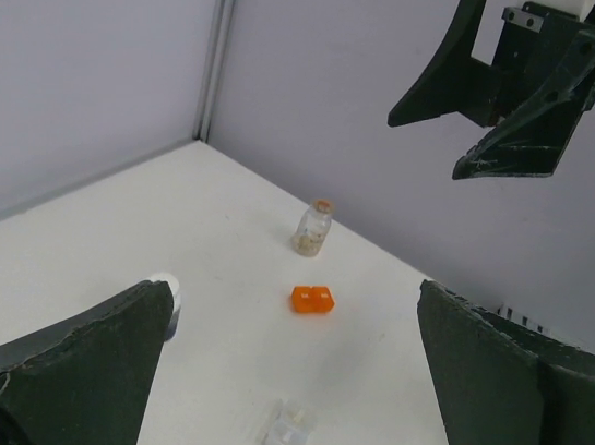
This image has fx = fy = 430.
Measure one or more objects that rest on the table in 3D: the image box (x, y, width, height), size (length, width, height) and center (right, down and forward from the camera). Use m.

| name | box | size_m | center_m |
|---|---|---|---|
| orange plastic object | [291, 286, 44, 28] | [0.061, 0.030, 0.026] | [0.021, 0.119, 0.640] |

